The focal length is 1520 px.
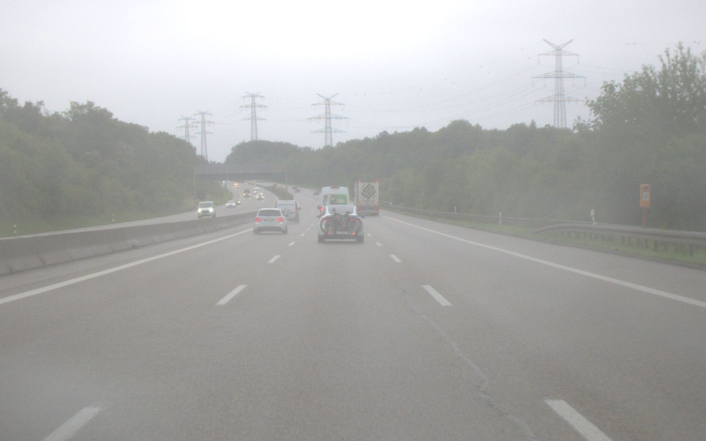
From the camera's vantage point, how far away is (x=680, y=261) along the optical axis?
134ft

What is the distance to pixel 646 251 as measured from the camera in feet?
152

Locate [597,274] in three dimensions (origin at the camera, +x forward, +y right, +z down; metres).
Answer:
(34.32, 5.51, 1.22)

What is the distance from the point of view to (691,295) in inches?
1018

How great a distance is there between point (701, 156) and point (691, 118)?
1013 cm

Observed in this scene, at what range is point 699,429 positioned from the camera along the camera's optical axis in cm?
1066

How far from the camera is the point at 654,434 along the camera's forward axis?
10.5 m

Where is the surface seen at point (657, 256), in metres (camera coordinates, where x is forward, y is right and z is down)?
(43.85, 8.79, 1.04)

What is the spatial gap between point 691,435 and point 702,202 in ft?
167

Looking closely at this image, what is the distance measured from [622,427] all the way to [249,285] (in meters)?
19.4

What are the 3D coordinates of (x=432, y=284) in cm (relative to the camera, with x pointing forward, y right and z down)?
(2982, 156, 125)

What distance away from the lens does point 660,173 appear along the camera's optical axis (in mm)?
62320

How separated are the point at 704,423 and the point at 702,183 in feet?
163

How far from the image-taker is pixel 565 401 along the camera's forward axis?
39.7 ft

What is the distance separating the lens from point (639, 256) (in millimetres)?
46005

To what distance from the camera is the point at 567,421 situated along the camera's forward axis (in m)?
11.0
